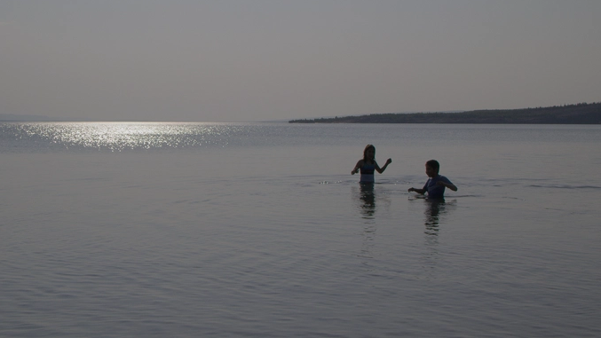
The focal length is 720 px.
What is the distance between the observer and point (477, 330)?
8.62 meters

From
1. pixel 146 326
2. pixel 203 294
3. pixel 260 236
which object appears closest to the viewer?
pixel 146 326

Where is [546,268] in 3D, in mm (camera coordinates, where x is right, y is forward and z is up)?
(4196, 12335, -1698)

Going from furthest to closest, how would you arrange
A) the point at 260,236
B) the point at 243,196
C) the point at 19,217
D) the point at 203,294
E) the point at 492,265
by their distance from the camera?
the point at 243,196 > the point at 19,217 > the point at 260,236 > the point at 492,265 > the point at 203,294

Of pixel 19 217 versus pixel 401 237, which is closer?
pixel 401 237

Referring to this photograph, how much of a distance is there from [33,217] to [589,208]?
1572 cm

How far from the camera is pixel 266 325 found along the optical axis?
8.85 m

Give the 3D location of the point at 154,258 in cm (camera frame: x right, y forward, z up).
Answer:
(-269, 1323, -165)

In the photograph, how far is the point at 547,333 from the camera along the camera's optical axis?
8.50 m

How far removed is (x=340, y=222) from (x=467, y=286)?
7723 millimetres

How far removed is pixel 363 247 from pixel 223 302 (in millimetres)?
5091

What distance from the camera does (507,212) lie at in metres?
20.3

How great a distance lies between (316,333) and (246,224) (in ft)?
30.7

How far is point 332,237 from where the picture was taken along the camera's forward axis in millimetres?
15883

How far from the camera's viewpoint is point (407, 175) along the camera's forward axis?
3579 centimetres

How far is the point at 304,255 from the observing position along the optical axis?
13.6m

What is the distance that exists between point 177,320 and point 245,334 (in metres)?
1.06

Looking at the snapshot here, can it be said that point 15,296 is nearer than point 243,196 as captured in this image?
Yes

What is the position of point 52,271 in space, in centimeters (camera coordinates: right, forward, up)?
(-413, 1200, -172)

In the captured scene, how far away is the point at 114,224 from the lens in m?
17.8

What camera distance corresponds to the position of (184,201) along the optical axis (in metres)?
23.1

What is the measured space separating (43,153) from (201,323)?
50842 mm

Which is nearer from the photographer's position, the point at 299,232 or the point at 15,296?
the point at 15,296
